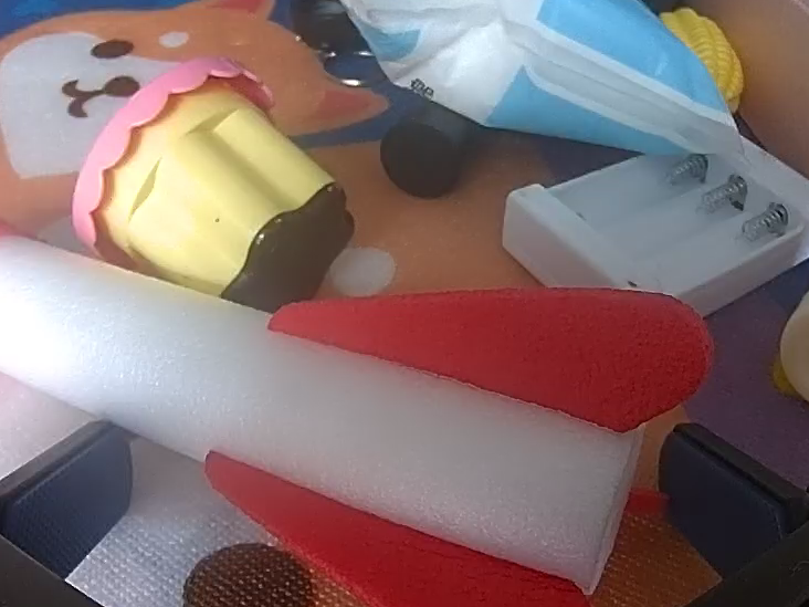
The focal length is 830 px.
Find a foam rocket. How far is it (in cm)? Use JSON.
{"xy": [280, 382], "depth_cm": 12.1}
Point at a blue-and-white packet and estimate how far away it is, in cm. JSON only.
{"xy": [523, 39], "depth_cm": 19.4}
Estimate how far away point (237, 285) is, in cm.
16.1
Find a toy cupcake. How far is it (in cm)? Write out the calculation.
Pixel: (197, 182)
Opposite edges: (102, 135), (352, 235)
Size in the image = √((352 − 102)² + (235 − 135)²) = 269 px
Physical size ≈ 5.7 cm
Depth = focal length × physical size / size in the image = 830 × 5.7 / 269 = 17.6 cm
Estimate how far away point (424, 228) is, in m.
0.212
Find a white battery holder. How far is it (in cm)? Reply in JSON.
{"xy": [666, 227], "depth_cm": 19.5}
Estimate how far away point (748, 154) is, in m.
0.207
